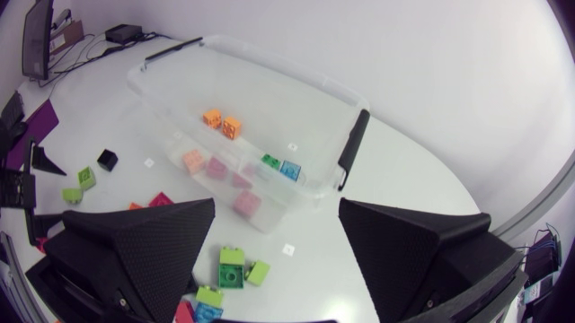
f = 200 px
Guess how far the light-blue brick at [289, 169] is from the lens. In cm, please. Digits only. 34.6
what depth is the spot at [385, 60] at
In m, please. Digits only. 0.457
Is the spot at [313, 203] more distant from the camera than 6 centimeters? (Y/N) Y.
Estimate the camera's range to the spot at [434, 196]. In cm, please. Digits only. 41.0
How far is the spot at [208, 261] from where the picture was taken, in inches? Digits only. 9.5
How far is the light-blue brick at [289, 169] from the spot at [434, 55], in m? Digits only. 0.479
